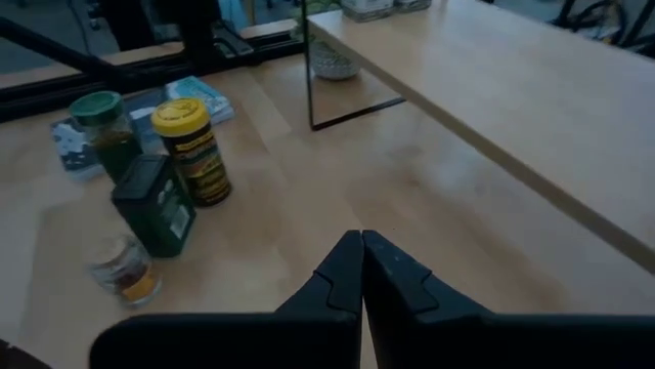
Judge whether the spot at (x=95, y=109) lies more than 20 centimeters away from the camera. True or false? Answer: True
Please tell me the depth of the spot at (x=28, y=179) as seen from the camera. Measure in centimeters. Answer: I'd estimate 39.9 centimeters.
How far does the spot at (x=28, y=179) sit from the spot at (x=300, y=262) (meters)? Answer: I get 0.358 meters.
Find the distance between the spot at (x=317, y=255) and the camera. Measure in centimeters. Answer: Close to 31.7 centimeters.
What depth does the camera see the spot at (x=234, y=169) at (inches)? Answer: About 15.9 inches.
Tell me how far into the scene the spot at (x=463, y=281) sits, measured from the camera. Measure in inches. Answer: About 11.6 inches from the camera.
